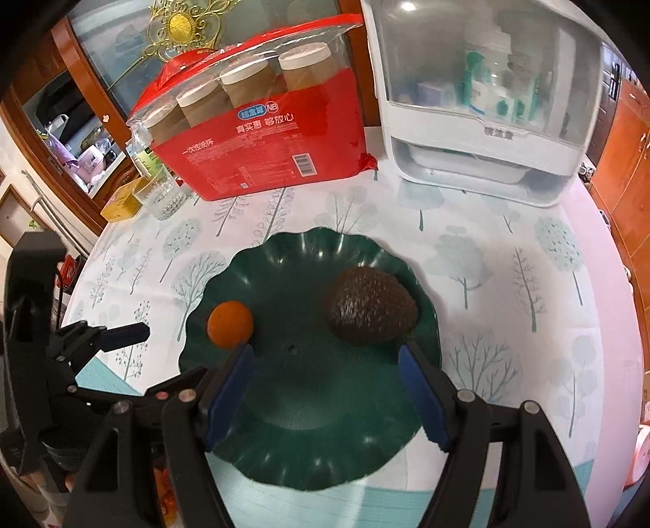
Turn the photo upside down with a half-turn. Is the orange located at x=231, y=319 then to the right or left of the dark bumpy avocado?
=> Right
After a quarter turn counterclockwise, is the orange located at x=231, y=319 above or below the dark bumpy avocado?
=> Below
